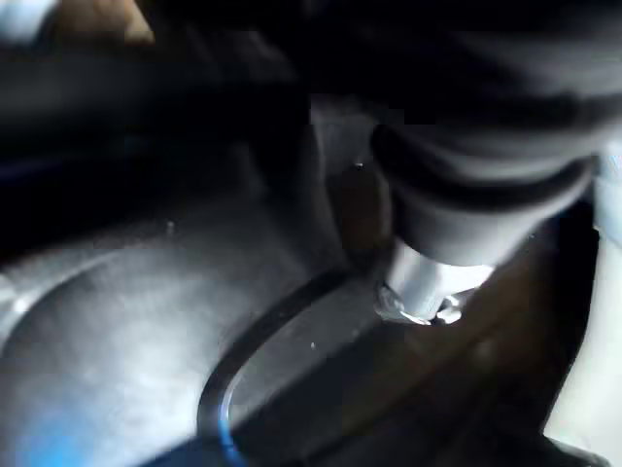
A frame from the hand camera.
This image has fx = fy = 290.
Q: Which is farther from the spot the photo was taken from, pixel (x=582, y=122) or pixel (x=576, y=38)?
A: Pixel (x=582, y=122).
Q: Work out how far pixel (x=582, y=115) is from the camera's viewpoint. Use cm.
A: Approximately 11.5 cm.
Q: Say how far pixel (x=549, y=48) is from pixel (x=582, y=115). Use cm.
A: Approximately 3.5 cm.
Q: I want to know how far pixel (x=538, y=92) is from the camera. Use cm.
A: Approximately 11.2 cm.
